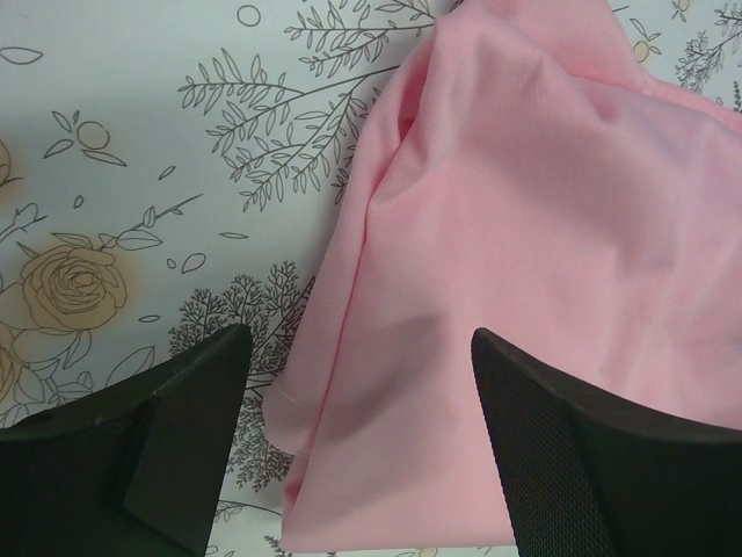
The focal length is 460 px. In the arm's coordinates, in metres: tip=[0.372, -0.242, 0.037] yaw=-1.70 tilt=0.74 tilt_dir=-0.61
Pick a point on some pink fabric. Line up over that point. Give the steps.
Pink fabric: at (545, 194)
Spot straight below the gripper: (349, 330)
Error right in the image ≈ 0.072 m
Error up in the image ≈ 0.046 m
Image right, in the arm's axes = (cos(yaw), sin(yaw)) = (cos(-1.70), sin(-1.70)) = (-0.129, -0.992)
Image up, in the arm's axes = (-sin(yaw), cos(yaw)) = (0.992, -0.129)
Move = error right × image right + error up × image up = 0.072 × (-0.129, -0.992) + 0.046 × (0.992, -0.129) = (0.036, -0.077) m
Target = tip + move = (0.372, -0.242) + (0.036, -0.077) = (0.408, -0.319) m
Distance to move = √(0.036² + (-0.077)²) = 0.085 m
Lined up before moving (within 0.02 m)? 0.085 ≥ 0.02, so no
